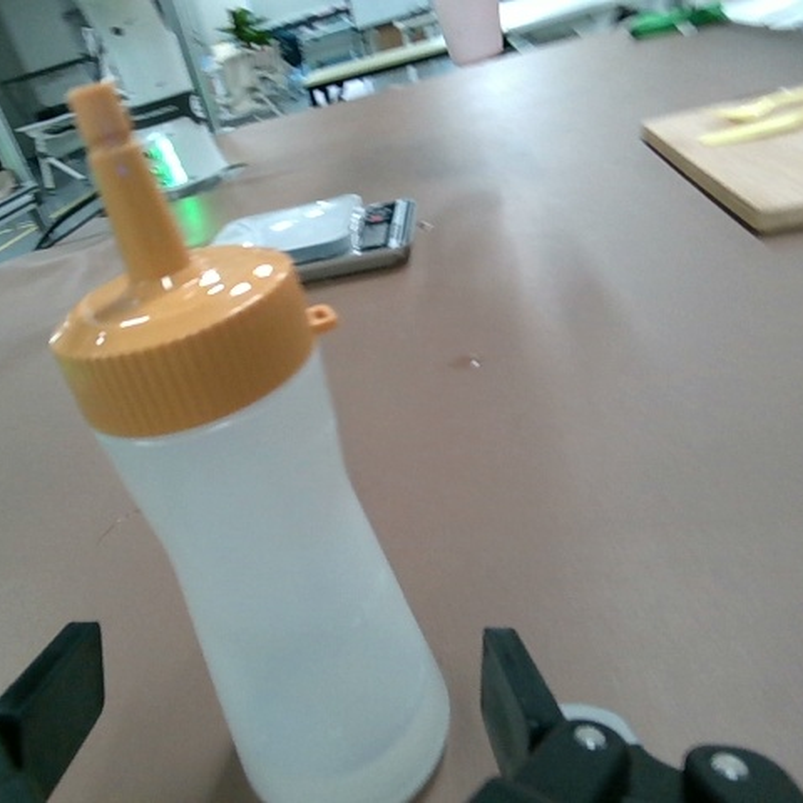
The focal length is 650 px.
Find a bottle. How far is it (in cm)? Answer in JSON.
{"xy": [189, 358], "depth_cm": 11.4}
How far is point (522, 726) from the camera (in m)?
0.115
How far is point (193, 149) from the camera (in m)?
1.145
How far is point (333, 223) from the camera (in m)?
0.610
